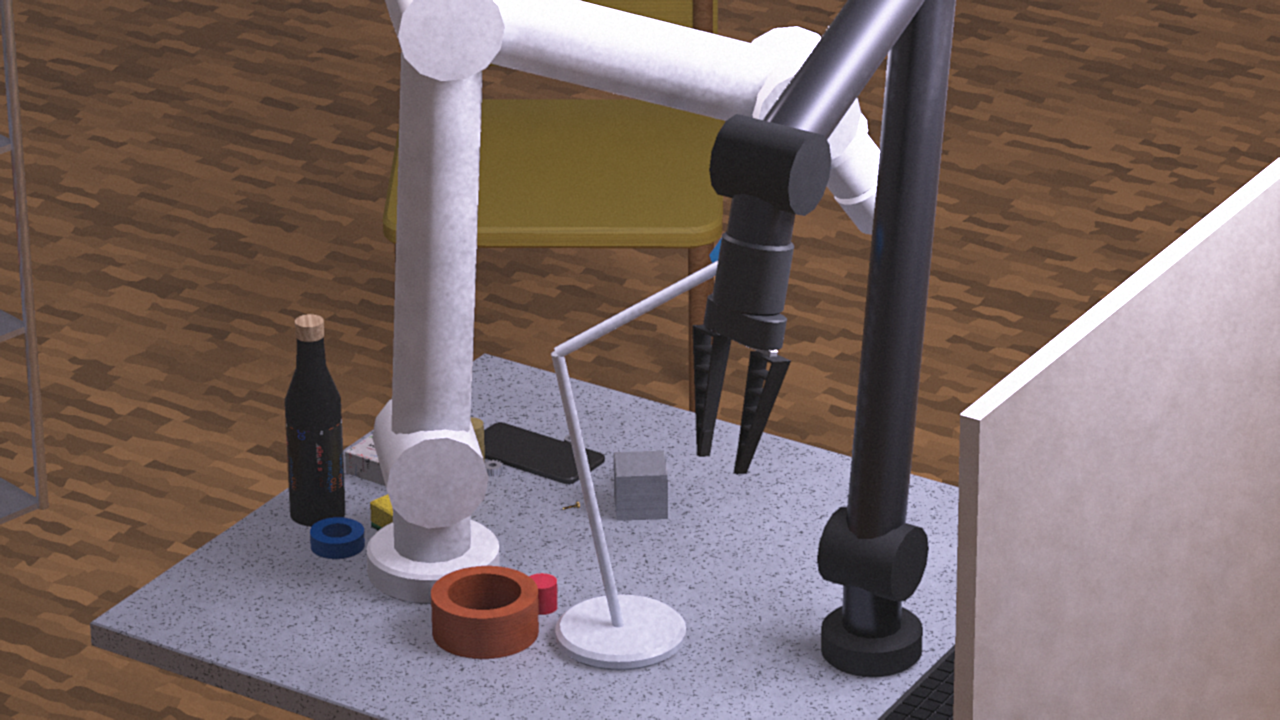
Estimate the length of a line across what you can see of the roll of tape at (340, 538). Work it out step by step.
Actual span ≈ 5.7 cm
Edges: (310, 538), (364, 538)
Span in pixels = 364 − 310 = 54 px
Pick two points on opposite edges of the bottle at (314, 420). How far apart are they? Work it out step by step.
Actual span ≈ 5.9 cm
Edges: (285, 422), (341, 419)
Span in pixels = √((341 − 285)² + (422 − 419)²) = 56 px
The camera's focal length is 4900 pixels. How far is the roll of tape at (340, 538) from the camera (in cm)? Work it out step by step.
Distance from the camera = focal length × actual span / span in pixels = 4900 × 5.7 / 54 = 517.2 cm
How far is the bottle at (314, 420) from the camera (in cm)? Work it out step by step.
Distance from the camera = focal length × actual span / span in pixels = 4900 × 5.9 / 56 = 516.2 cm
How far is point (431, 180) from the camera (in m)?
4.900
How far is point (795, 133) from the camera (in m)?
4.504
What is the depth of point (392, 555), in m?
5.108
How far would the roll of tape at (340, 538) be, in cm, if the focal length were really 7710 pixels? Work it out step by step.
Distance from the camera = focal length × actual span / span in pixels = 7710 × 5.7 / 54 = 813.8 cm
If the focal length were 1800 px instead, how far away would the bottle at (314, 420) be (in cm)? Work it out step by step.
Distance from the camera = focal length × actual span / span in pixels = 1800 × 5.9 / 56 = 189.6 cm
